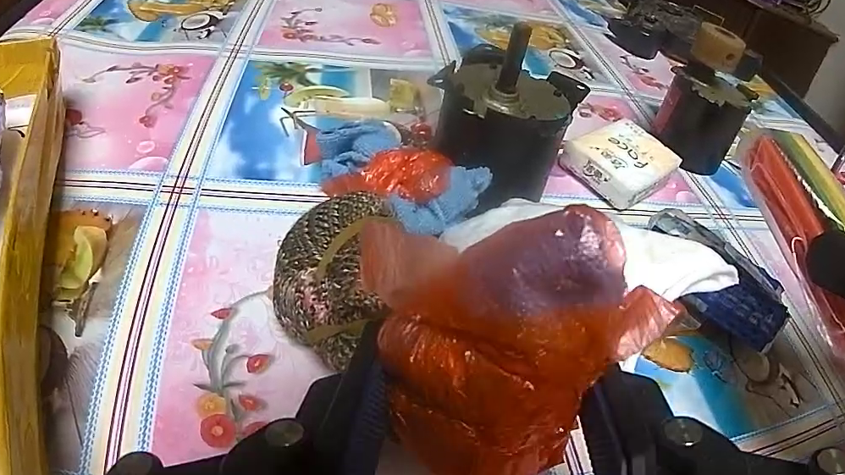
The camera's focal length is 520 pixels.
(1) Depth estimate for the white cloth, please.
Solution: About 15.1 cm
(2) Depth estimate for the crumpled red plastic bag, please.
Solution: About 8.7 cm
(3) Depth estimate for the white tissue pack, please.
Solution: About 28.1 cm
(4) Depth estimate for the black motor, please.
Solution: About 21.3 cm
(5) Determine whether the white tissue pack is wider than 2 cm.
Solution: Yes
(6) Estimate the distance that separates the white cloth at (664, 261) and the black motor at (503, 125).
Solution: About 9.1 cm
